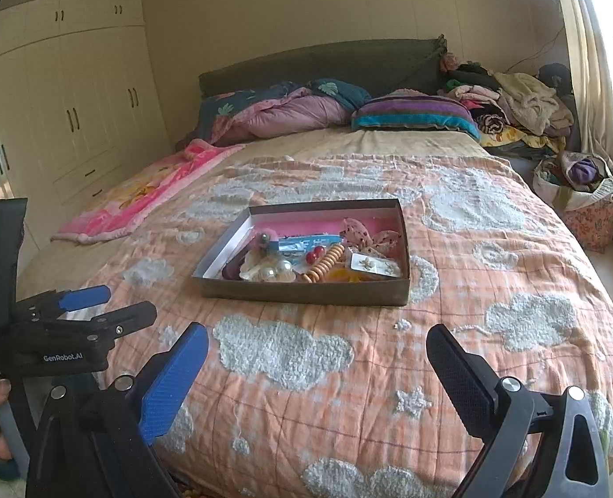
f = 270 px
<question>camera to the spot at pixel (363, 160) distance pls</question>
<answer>about 802 millimetres</answer>
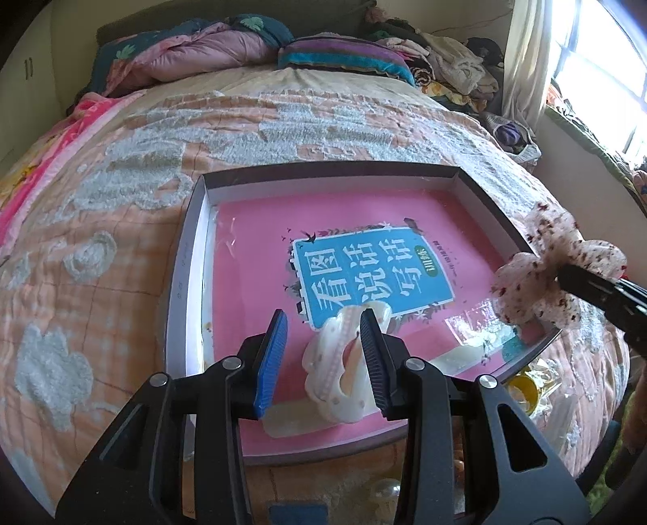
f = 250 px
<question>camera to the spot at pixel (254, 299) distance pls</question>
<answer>about 172 millimetres</answer>
